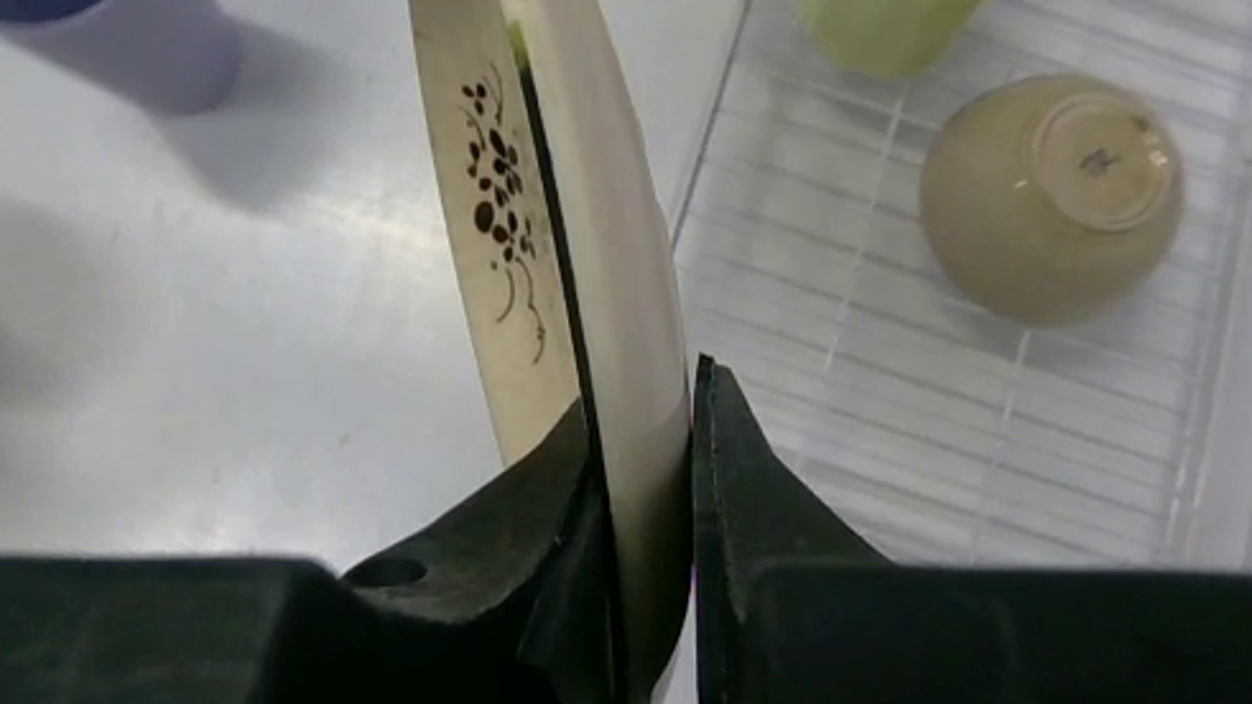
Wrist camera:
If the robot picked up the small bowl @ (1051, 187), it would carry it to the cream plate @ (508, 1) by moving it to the left in the frame.
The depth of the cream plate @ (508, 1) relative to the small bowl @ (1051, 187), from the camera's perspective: closer.
